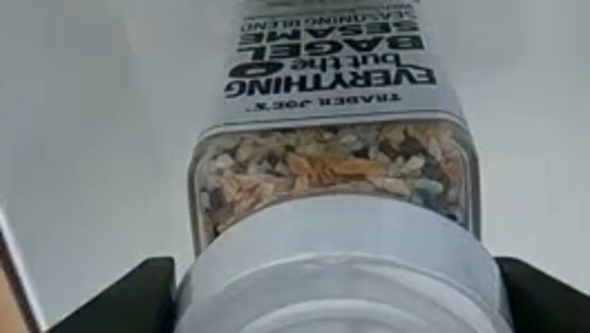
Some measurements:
What's the depth to the spot at pixel <533, 159>? No need to be exact. Say it as you would aloud.

twenty centimetres

Find the distance between the spot at pixel <14, 296> and the spot at pixel <309, 168>. No need to be exact. Say it as you would aloud.

sixteen centimetres

which one closer to camera, the spot at pixel <14, 296> or the spot at pixel <307, 124>?

the spot at pixel <307, 124>

Tell me the distance from the viewpoint to the spot at pixel <309, 168>. No need to be exact. Say it as you would aloud.

ten centimetres

Can you tell how far the spot at pixel <215, 18> is from the camera? No need to be exact. Say it as you would aloud.

nineteen centimetres

Between the spot at pixel <307, 124> and the spot at pixel <343, 204>, how far is it? No need to be exact. Say it as you would aloud.

two centimetres

Does the spot at pixel <139, 124> fall at a range of less than 10 centimetres from the camera? Reply YES or NO.

NO

